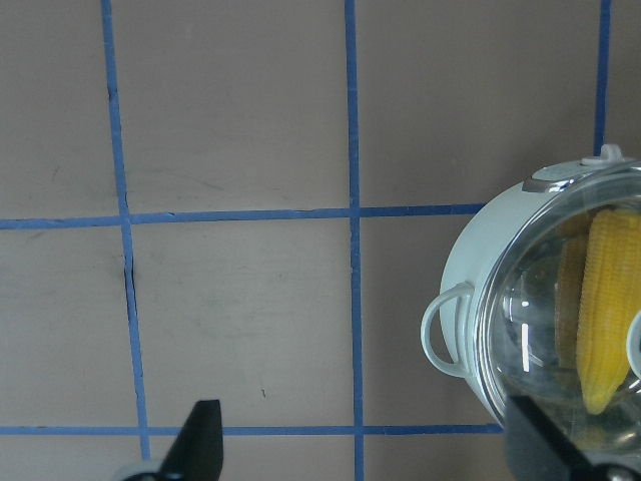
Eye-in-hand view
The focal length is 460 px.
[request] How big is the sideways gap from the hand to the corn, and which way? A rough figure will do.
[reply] right 22 centimeters
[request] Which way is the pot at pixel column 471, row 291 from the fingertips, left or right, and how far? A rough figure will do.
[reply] right 10 centimeters
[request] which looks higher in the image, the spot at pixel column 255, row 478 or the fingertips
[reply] the fingertips
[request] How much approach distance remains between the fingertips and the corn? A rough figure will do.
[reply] 22 centimeters
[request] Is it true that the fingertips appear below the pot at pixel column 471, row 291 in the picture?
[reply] yes
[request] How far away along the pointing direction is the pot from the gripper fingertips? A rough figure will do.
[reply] 19 centimeters
